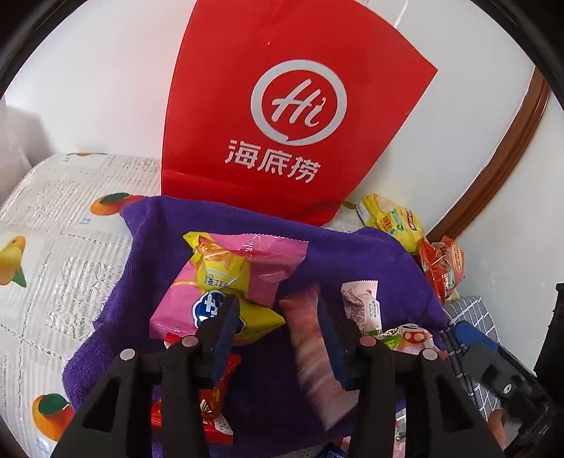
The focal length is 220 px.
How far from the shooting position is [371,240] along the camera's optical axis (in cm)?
28.1

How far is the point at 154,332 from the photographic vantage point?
13.2cm

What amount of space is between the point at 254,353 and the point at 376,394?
12.6 centimetres

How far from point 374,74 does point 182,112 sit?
6.86 inches

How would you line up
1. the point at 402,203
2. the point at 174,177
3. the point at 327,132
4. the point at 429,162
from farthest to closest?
the point at 402,203, the point at 429,162, the point at 174,177, the point at 327,132

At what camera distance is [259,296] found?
0.511 ft

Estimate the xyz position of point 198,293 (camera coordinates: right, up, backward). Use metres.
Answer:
(-0.053, -0.033, -0.136)

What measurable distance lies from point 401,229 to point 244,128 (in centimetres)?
30.1

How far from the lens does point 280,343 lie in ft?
0.560

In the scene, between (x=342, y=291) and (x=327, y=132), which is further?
(x=342, y=291)

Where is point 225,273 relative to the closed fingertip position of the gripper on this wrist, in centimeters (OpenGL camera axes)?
(-3.3, 1.7, -0.1)

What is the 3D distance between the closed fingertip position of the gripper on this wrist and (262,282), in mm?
28

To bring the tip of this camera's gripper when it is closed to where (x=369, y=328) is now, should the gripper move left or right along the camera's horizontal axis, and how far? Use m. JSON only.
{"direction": "right", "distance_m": 0.096}

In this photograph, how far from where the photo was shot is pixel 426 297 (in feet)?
0.763

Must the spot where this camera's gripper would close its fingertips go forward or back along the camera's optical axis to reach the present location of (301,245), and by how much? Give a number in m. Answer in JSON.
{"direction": "forward", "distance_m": 0.045}

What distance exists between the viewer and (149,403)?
0.056 m

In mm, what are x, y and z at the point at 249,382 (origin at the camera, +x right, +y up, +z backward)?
(-22, -104, -141)

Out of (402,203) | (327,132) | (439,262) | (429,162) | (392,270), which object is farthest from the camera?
(402,203)

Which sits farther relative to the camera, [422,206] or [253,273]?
[422,206]

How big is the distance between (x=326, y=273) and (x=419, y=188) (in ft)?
1.195

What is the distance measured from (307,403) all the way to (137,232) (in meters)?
0.199

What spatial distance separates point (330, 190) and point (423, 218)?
1.422 feet

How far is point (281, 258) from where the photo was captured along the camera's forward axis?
16.6 cm

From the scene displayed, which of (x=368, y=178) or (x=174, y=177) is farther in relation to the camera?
(x=368, y=178)

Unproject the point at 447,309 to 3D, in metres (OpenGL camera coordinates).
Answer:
(0.279, -0.106, -0.266)

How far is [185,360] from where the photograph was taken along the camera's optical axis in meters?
0.065

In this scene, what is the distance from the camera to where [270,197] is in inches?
9.47
